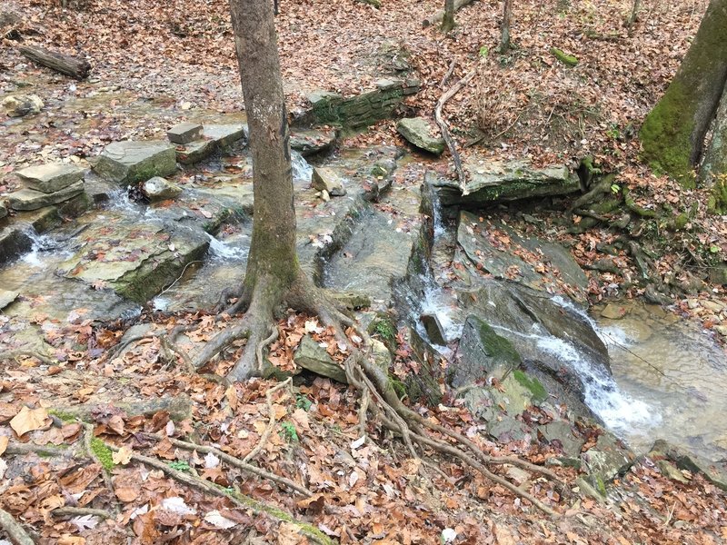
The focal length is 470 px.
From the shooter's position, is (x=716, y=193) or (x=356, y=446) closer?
(x=356, y=446)

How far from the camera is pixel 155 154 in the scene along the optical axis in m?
7.67

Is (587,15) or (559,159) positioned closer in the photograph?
(559,159)

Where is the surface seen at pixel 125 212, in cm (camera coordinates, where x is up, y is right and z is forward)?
(90, -354, 700)

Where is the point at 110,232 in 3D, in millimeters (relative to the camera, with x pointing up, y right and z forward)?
(543, -3475, 6457)

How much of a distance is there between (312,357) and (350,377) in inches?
17.6

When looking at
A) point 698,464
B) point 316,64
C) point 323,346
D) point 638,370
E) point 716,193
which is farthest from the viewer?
point 316,64

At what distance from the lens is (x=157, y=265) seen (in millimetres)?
6062

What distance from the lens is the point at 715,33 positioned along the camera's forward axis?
968 centimetres

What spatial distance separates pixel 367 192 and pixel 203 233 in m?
3.52

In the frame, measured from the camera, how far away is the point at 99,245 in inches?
243

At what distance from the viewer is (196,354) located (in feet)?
15.1

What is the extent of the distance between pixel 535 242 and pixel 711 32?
18.3ft

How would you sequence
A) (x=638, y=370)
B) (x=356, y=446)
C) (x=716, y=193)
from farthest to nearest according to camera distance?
(x=716, y=193), (x=638, y=370), (x=356, y=446)

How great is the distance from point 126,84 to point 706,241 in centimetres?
1322

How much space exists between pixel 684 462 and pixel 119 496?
6815 mm

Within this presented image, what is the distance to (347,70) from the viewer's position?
43.4 feet

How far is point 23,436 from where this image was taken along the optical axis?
111 inches

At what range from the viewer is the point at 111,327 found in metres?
5.20

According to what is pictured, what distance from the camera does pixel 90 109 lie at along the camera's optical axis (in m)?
9.51

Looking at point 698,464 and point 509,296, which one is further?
point 509,296

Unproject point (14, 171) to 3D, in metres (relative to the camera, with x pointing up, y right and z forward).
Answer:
(1.48, -5.11, 6.89)

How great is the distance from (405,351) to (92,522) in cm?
413
